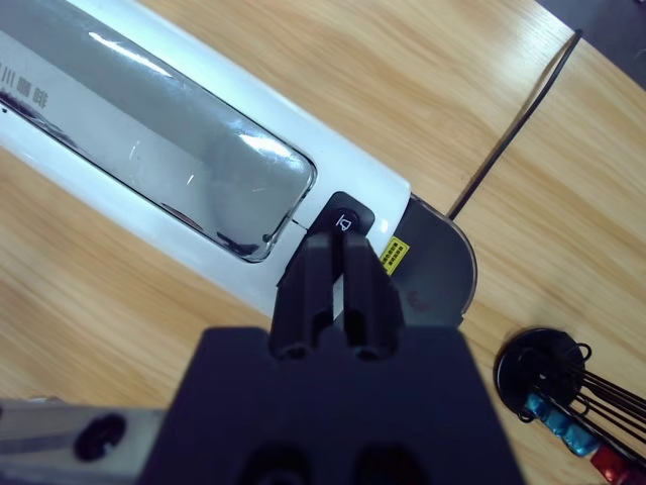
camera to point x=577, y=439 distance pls 264 millimetres
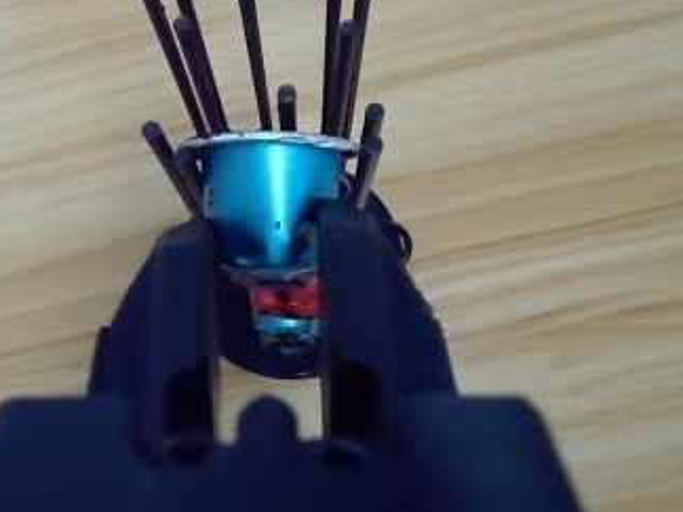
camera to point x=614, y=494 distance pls 299 millimetres
